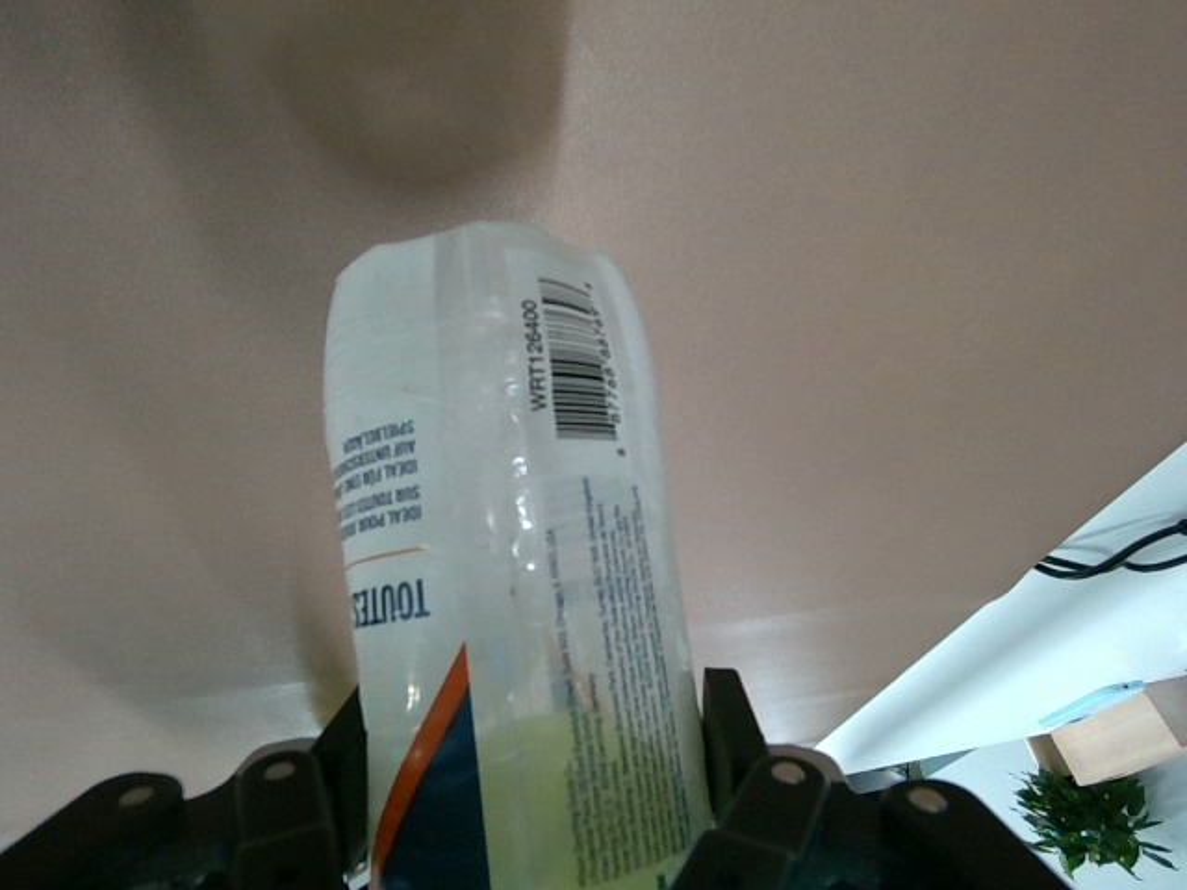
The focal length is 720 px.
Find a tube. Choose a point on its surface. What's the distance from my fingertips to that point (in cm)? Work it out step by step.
Where the fingertips would meet: pixel (554, 724), depth ~ 16.4 cm
Tube: pixel (509, 594), depth ~ 12.0 cm
Forward = object depth - fingertip depth = 12.0 - 16.4 = -4.4 cm
Right of the fingertips ~ -0.5 cm
Down from the fingertips ~ -3.9 cm
Total distance = sqrt(forward**2 + right**2 + down**2) = sqrt((-4.4)**2 + (-0.5)**2 + (-3.9)**2) = 5.9 cm
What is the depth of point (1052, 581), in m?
0.595
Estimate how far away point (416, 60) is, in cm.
17.3
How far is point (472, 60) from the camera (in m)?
0.175
